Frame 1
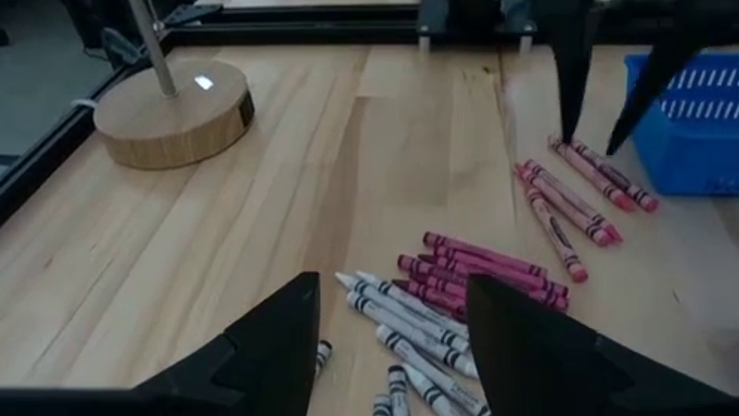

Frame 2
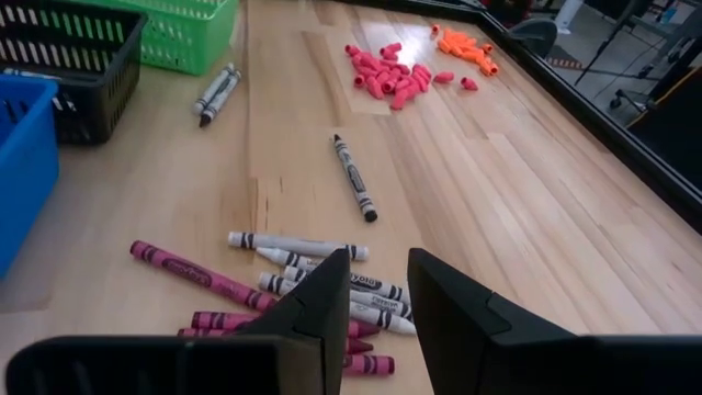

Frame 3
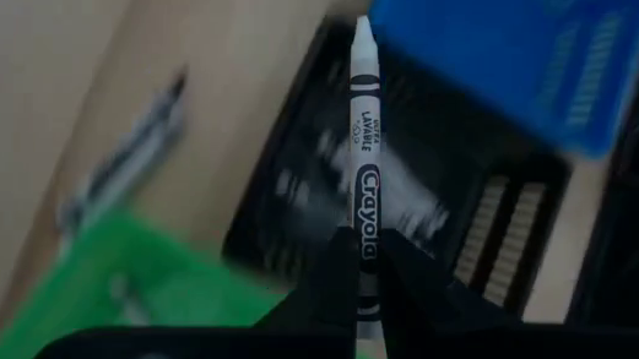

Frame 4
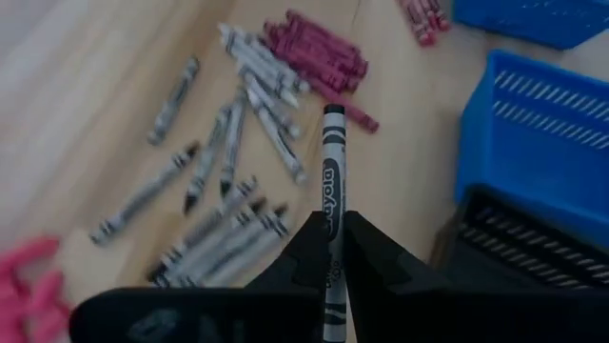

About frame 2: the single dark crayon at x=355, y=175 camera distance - 26.2 cm
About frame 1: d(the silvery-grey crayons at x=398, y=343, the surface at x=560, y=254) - 12.3 cm
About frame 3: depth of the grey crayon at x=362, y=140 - 11.0 cm
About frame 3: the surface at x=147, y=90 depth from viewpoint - 19.2 cm
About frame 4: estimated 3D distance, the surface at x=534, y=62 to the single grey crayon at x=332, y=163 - 20.9 cm
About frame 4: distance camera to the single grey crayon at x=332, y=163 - 10.8 cm
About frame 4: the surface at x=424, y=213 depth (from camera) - 22.6 cm
